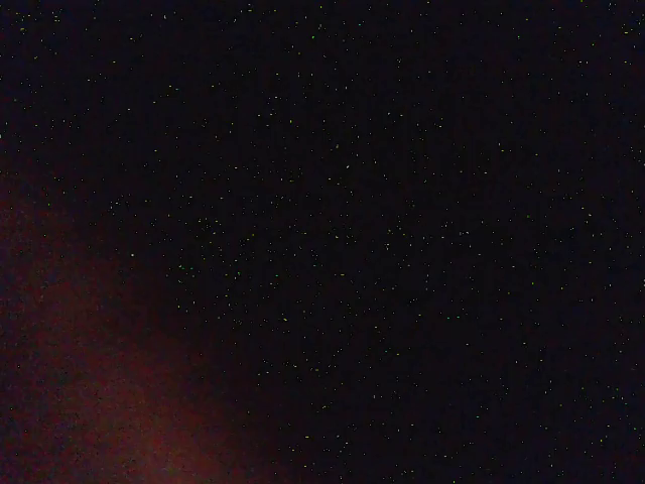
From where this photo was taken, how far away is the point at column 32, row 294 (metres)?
Around 0.013 metres.
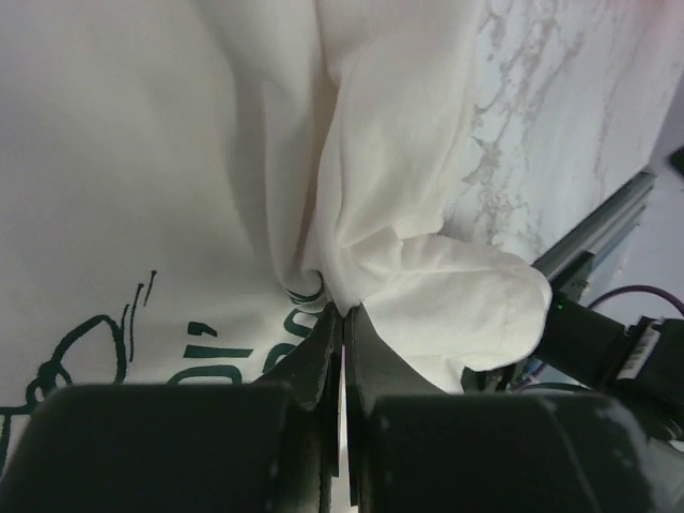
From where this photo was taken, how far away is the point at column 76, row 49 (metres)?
Around 0.082 metres.
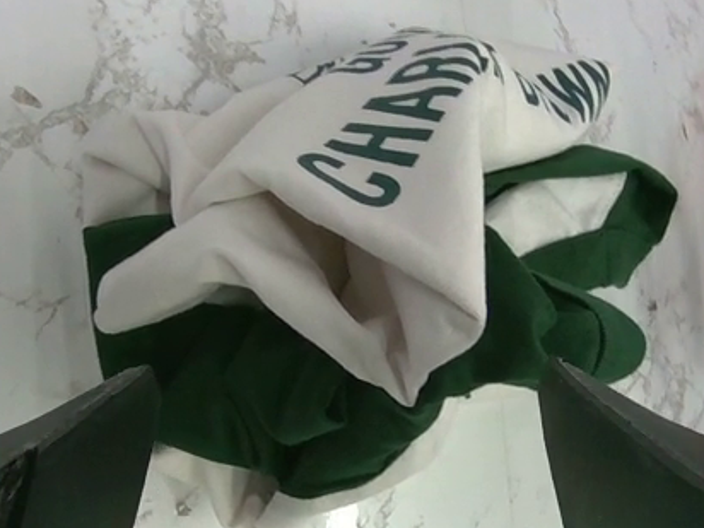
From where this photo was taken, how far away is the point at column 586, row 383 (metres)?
Around 0.126 metres.
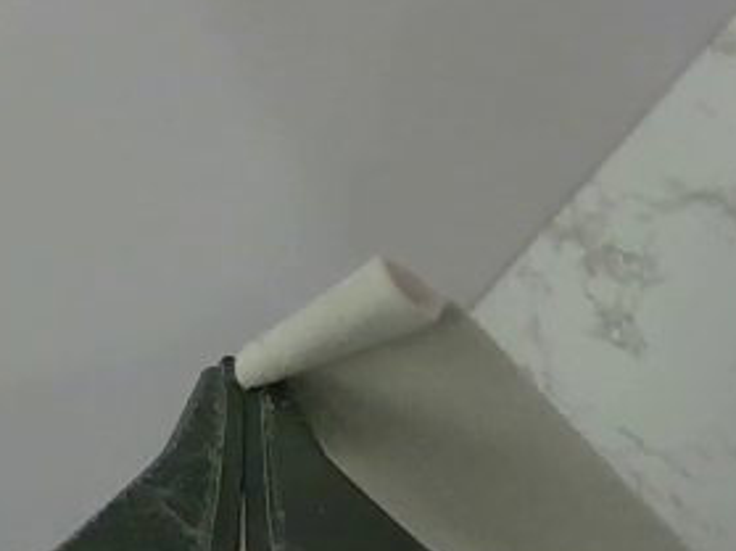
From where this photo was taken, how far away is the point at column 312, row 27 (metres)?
Around 0.609 metres.
